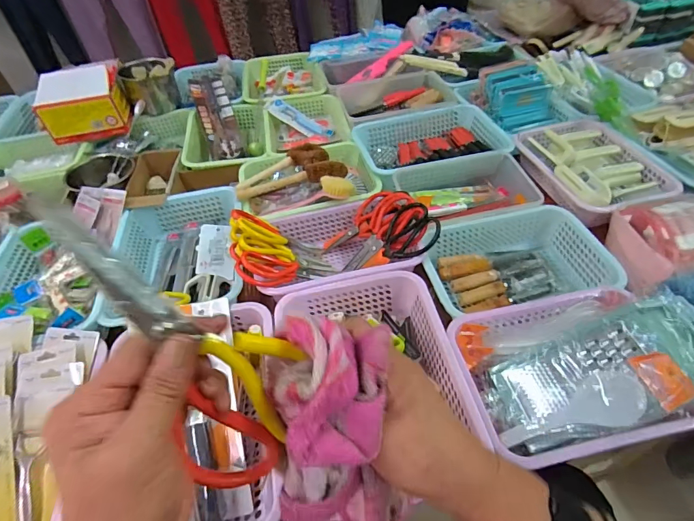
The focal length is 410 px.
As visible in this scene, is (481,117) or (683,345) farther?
(481,117)

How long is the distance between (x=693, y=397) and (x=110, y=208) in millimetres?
1022

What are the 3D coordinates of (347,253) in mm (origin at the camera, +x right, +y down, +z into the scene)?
(2, -14, 836)

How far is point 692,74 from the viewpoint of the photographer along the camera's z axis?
1043 mm

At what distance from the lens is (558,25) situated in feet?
4.36

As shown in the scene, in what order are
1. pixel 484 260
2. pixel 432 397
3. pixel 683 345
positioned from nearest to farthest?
1. pixel 432 397
2. pixel 683 345
3. pixel 484 260

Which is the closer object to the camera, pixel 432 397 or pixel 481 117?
pixel 432 397

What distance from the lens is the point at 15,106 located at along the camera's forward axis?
131.7 cm

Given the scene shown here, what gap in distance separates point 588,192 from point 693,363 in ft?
1.32

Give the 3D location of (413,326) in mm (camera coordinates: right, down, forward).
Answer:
(111, 111, 686)

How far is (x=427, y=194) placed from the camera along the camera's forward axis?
0.91 m

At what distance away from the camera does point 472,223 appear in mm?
774

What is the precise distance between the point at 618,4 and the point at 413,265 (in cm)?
115.9

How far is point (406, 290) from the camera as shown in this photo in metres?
0.69

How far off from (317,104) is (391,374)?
1.09m

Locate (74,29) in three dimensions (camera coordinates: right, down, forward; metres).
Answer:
(-1.318, -1.116, 1.981)

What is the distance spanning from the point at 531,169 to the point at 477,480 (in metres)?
0.82

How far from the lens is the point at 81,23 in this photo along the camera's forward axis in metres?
1.98

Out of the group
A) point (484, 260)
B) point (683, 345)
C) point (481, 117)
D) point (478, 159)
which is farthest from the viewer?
point (481, 117)

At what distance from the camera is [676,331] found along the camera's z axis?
0.53 meters

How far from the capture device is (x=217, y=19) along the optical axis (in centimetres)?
212.6

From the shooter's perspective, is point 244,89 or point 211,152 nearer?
point 211,152

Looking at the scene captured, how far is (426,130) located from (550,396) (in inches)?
29.85
